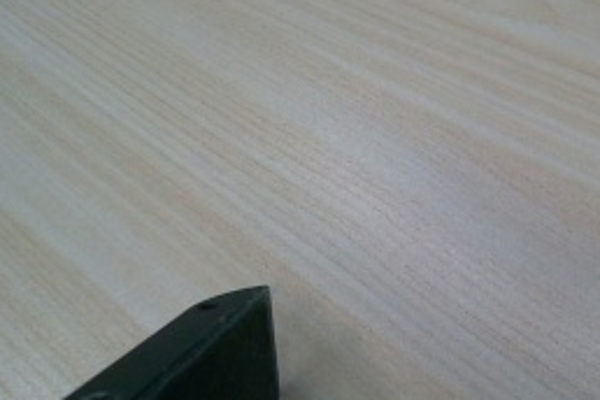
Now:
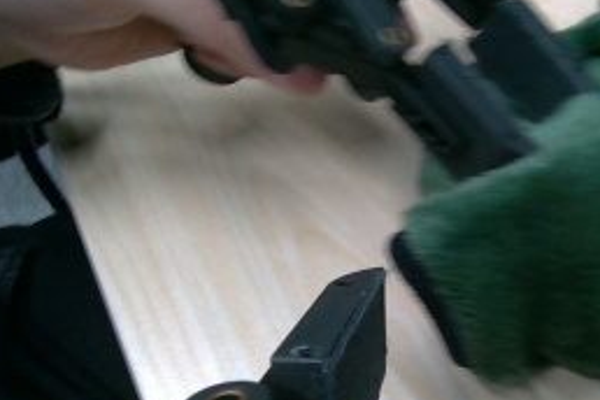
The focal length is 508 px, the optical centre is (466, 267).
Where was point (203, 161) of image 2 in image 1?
out of view
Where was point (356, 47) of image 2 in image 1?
moved
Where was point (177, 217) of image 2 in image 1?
out of view
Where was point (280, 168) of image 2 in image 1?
out of view
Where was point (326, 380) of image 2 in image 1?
on the gripper
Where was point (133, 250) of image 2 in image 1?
out of view
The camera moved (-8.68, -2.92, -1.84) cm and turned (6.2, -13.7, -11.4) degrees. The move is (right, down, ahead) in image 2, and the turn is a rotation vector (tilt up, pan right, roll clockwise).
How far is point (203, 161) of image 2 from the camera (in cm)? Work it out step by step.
In image 1: out of view, so can't triangulate
Depth by eye ≈ 21.8 cm
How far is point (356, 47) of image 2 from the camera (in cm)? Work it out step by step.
In image 1: it moved, so can't triangulate
Depth by eye ≈ 12.0 cm
